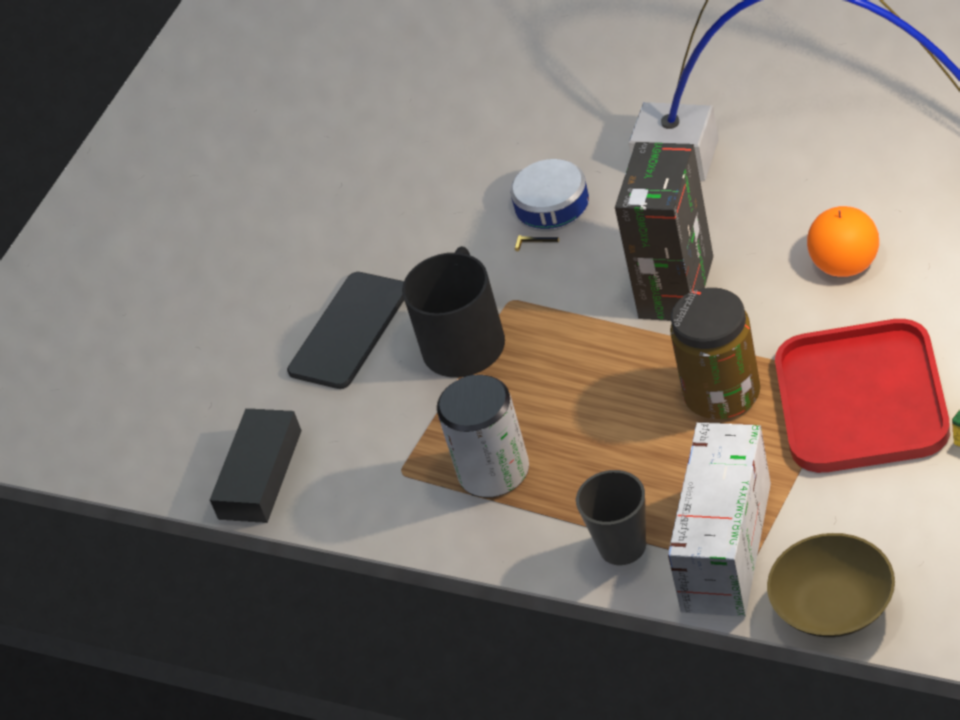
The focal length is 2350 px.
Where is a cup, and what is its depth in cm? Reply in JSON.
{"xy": [614, 515], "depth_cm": 228.3}
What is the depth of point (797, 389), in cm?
237.0
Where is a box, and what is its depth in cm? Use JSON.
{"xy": [663, 227], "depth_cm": 237.1}
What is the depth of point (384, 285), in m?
2.587
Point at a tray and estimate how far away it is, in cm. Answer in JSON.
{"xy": [861, 395], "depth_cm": 234.8}
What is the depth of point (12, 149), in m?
4.377
